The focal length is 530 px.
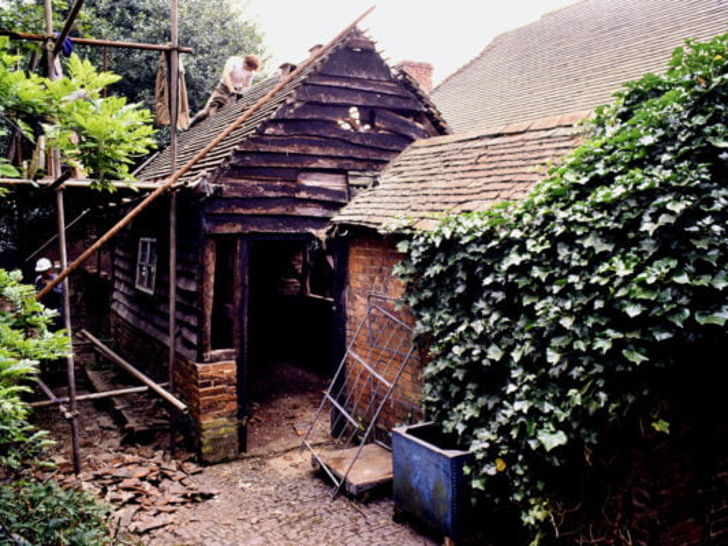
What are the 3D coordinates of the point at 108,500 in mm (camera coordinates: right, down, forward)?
(-2776, 2474, 5821)

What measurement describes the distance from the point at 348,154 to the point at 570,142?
370cm

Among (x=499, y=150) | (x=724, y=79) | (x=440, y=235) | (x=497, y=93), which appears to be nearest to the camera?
(x=724, y=79)

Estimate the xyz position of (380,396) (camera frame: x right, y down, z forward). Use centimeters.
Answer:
(22, 163, 694)

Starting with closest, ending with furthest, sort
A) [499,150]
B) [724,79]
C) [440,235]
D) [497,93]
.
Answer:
1. [724,79]
2. [440,235]
3. [499,150]
4. [497,93]

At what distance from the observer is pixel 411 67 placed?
17.8 meters

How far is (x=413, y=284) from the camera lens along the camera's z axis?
19.6 feet

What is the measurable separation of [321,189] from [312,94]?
1387mm

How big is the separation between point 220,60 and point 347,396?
42.3ft

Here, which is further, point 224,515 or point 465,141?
point 465,141

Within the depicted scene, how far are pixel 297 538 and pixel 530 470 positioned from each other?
2439 millimetres

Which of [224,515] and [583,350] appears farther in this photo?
[224,515]

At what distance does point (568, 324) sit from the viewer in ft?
12.2

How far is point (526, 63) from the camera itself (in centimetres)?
1453

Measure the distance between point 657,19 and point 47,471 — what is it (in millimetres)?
14010

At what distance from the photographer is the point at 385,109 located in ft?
28.2

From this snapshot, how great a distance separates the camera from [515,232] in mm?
4393

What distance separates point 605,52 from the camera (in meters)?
11.8

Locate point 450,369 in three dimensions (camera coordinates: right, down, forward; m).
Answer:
(0.86, 0.96, 5.25)

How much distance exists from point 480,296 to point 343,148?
4170 mm

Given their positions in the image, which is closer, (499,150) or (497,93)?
(499,150)

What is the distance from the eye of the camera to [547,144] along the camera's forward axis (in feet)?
18.8

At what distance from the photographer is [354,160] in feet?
27.3
